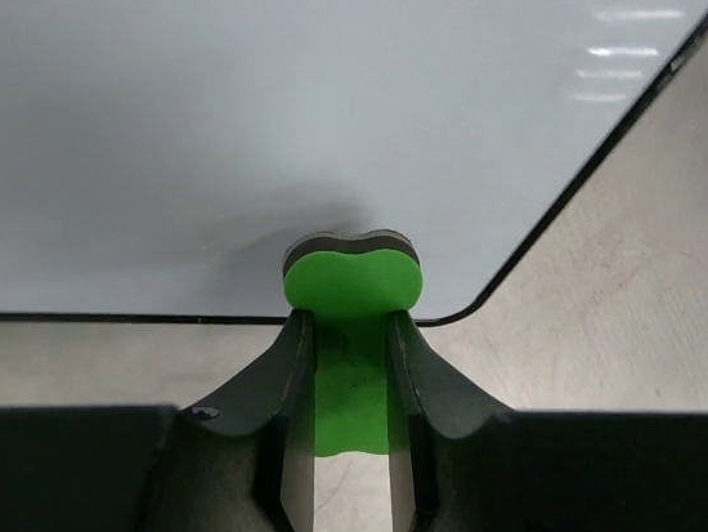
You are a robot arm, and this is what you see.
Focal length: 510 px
please estimate depth for the surface at (x=317, y=465)
Around 246 mm.

How far back from the lens is the green eraser at pixel (x=354, y=280)?
Around 130 mm.

The green eraser at pixel (x=354, y=280) from the surface at (x=8, y=281), distance?
Around 146 mm.

Is distance camera to the surface at (x=699, y=178) smaller than 200 mm?
No.

What is the distance between the surface at (x=201, y=465) and the surface at (x=341, y=211), measured point to point?
Around 185 mm.

When you look at this picture and think about how far things are from the camera, which would you say is nearer, the surface at (x=433, y=320) or the surface at (x=8, y=281)?
The surface at (x=8, y=281).

